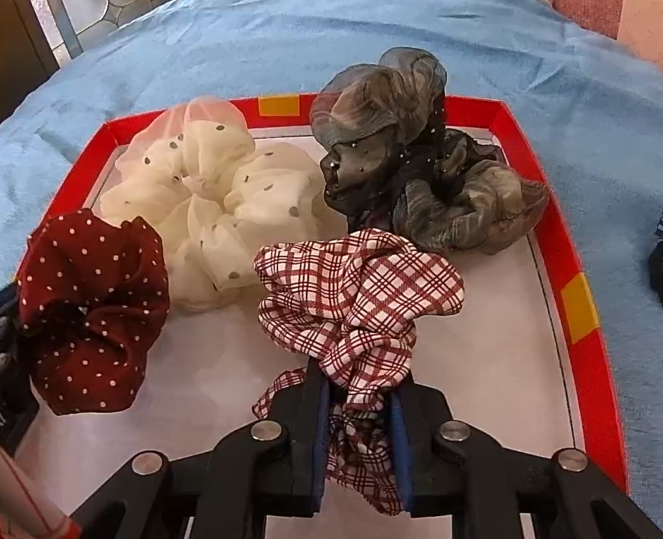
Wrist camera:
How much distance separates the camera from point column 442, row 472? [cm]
Maybe 7.0 centimetres.
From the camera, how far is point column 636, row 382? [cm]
The camera is 13.1 centimetres from point column 636, row 382.
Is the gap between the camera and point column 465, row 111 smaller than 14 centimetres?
nope
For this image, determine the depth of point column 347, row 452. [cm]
Its depth is about 10.3 centimetres.
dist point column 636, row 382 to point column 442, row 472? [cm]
Close to 13.1 centimetres.
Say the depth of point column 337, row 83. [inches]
It's roughly 5.9 inches from the lens.
